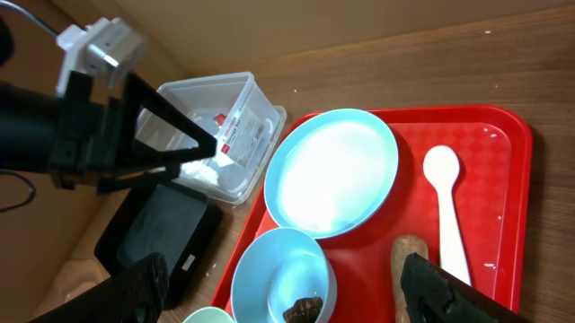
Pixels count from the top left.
> Does the white spoon located at (x=440, y=161) lie on the left-hand or right-hand side of the gripper?
right
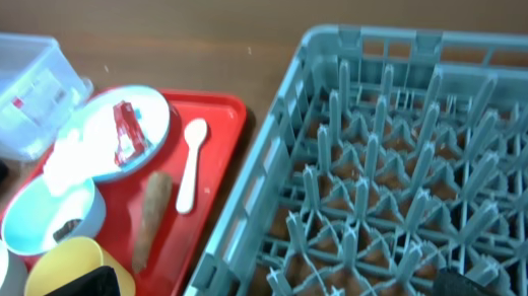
> Does the yellow cup located at (x=78, y=255) lie on the left-hand or right-hand side of the gripper?
left
